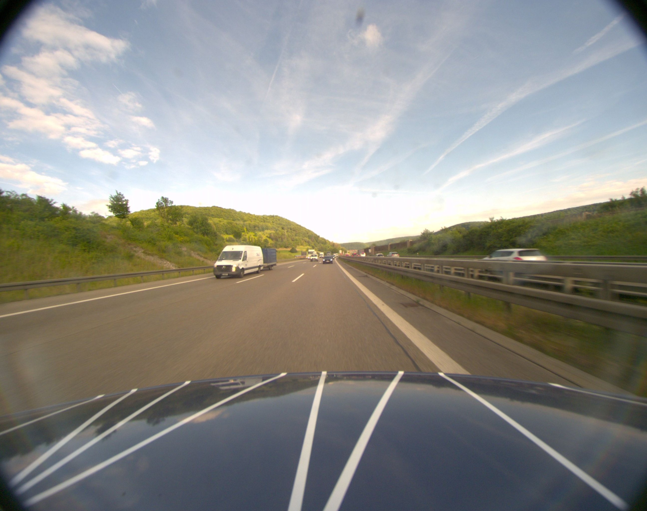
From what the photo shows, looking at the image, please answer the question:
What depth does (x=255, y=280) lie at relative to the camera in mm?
15962

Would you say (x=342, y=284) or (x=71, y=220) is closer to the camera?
(x=342, y=284)

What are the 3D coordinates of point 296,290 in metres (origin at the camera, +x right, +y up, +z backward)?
(-1.35, -1.56, -10.80)

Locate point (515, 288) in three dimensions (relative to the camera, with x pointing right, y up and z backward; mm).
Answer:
(4883, -768, -5814)

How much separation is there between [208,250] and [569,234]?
5050 cm

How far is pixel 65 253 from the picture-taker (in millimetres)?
17772

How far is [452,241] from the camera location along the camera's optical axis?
154 ft

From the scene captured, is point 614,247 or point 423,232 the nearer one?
point 614,247

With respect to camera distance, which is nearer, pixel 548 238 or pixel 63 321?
pixel 63 321

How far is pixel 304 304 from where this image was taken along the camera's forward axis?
25.4 ft

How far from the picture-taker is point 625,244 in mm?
19486

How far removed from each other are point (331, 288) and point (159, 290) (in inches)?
369

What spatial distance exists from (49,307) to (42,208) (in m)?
19.4

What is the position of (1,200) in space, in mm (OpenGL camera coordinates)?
(-27146, 4844, -19048)

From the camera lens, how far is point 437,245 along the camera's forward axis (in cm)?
5034

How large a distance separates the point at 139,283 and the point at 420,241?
71636mm

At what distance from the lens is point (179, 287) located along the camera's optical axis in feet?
43.0

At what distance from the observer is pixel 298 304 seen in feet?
25.5

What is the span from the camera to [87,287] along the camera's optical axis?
1483 centimetres

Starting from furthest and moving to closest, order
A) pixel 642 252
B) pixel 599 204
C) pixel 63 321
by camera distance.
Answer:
pixel 599 204
pixel 642 252
pixel 63 321

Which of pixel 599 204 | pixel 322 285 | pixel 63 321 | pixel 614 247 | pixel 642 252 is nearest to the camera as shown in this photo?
pixel 63 321

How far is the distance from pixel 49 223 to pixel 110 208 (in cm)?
1503

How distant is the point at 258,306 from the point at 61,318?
5.70 m
